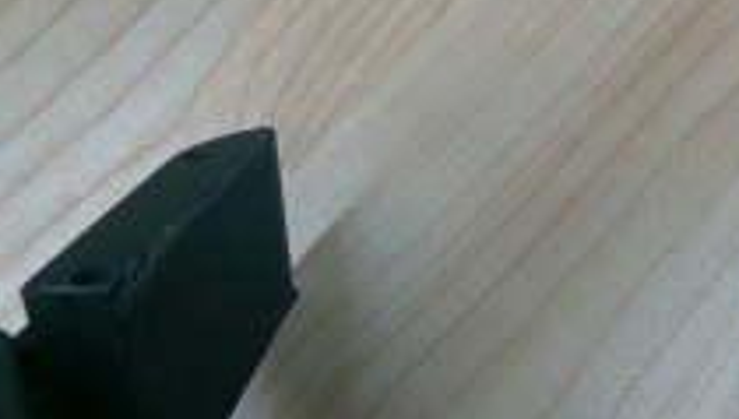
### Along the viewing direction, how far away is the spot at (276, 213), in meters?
0.092 meters

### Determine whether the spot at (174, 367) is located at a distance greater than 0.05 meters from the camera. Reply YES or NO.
YES

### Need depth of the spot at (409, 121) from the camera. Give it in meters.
0.114 meters

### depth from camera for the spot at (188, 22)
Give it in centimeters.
12.8 centimeters

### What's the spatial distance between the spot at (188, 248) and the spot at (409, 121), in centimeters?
4.9 centimeters

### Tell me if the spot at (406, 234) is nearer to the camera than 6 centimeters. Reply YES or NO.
NO

